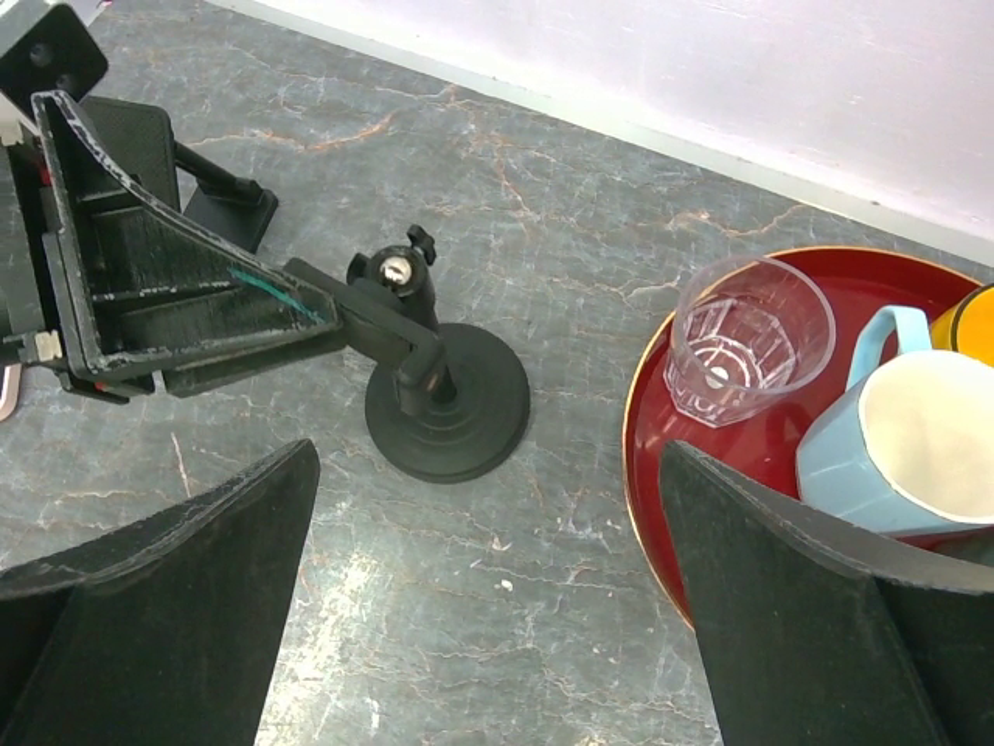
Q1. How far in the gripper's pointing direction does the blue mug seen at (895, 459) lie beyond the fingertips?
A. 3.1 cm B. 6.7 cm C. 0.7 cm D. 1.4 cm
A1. B

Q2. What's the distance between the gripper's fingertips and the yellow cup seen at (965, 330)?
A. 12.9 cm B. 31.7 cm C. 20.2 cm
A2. B

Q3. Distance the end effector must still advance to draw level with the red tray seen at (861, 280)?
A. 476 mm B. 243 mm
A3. B

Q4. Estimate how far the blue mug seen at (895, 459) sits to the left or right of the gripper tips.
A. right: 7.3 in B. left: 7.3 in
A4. A

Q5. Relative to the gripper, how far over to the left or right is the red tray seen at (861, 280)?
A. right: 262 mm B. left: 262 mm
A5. A

